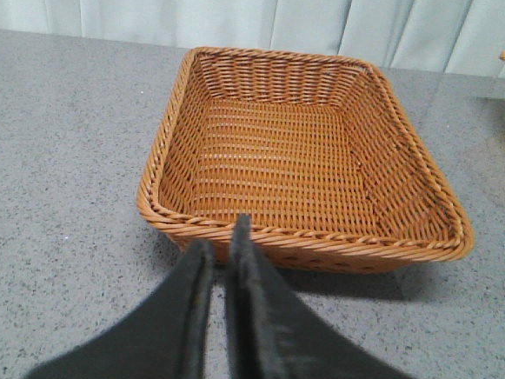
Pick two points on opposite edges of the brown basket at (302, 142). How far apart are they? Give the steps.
True size ≈ 24.2 cm
Opposite edges: (152, 148), (441, 172)
Size in pixels = √((441 − 152)² + (172 − 148)²) = 290 px
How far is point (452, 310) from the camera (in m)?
0.327
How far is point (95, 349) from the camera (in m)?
0.063
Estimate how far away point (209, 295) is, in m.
0.104
